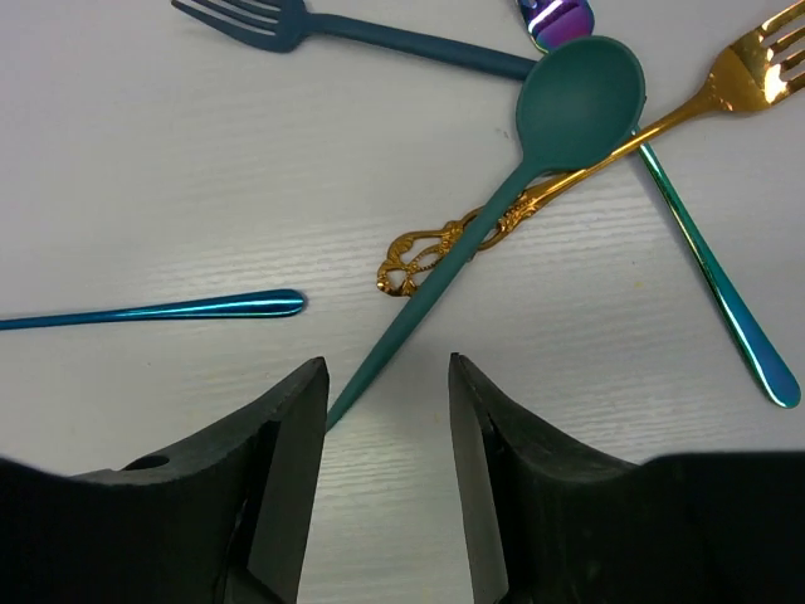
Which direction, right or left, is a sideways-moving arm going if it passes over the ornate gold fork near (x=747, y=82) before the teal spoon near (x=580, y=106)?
Left.
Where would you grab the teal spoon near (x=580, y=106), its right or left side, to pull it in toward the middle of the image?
Left.
